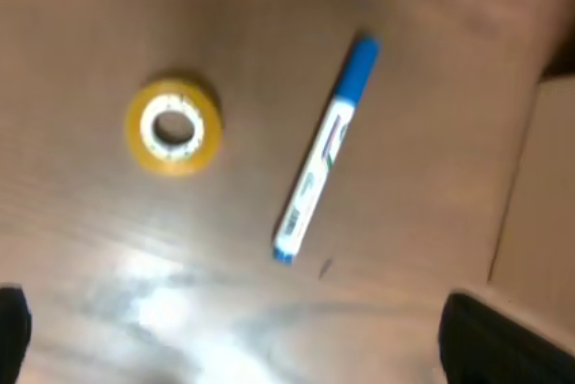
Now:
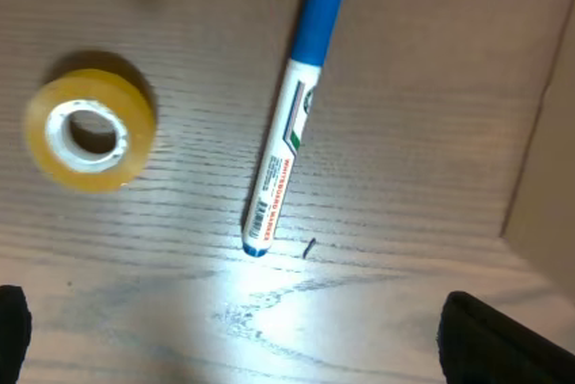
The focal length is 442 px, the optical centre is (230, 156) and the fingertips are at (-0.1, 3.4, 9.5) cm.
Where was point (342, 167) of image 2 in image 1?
[362, 196]
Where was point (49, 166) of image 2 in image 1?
[135, 147]
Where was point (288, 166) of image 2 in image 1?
[320, 183]
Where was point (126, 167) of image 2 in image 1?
[195, 159]
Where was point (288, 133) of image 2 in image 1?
[324, 155]
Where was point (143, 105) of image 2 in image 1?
[216, 115]
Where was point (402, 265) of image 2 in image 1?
[404, 299]
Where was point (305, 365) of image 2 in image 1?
out of view
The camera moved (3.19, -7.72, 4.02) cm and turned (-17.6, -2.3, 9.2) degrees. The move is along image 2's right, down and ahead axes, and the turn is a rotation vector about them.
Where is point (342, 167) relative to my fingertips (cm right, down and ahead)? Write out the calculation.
Match in image 1: (362, 196)
Lens distortion: small
With the camera's turn undone = (362, 196) rotated by (17.6, 2.3, -9.2) degrees = (379, 34)
Parallax in y = 34 − 167 = -133 px
Pixels from centre = 34 − 156 = -122 px
Depth = (focal length × move down − pixels from centre × move ahead) / parallax = (442 × (-7.72) − (-122) × 4.02) / (-133) = (-3412.24 − (-490.44)) / (-133) = -2921.8 / (-133) = 22.0 cm
Right of the camera = (x − centre x) × depth / focal length = (342 − 230) × 22.0 / 442 = 5.6 cm
Down from the camera = (y − centre y) × depth / focal length = (167 − 156) × 22.0 / 442 = 0.5 cm
Offset = (right, down, depth) − fingertips = (5.6, 0.5, 22.0) − (-0.1, 3.4, 9.5) = (5.7, -2.9, 12.5) cm
Would the fingertips close on that exact spot? no
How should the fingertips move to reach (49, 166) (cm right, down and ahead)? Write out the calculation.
Match in image 1: (135, 147)
Lens distortion: small
With the camera's turn undone = (135, 147) rotated by (17.6, 2.3, -9.2) degrees = (138, 22)
Parallax in y = 22 − 166 = -144 px
Pixels from centre = 22 − 156 = -134 px
Depth = (focal length × move down − pixels from centre × move ahead) / parallax = (442 × (-7.72) − (-134) × 4.02) / (-144) = (-3412.24 − (-538.68)) / (-144) = -2873.56 / (-144) = 20.0 cm
Right of the camera = (x − centre x) × depth / focal length = (49 − 230) × 20.0 / 442 = -8.2 cm
Down from the camera = (y − centre y) × depth / focal length = (166 − 156) × 20.0 / 442 = 0.5 cm
Offset = (right, down, depth) − fingertips = (-8.2, 0.5, 20.0) − (-0.1, 3.4, 9.5) = (-8.1, -2.9, 10.5) cm
Would the fingertips close on that exact spot? no
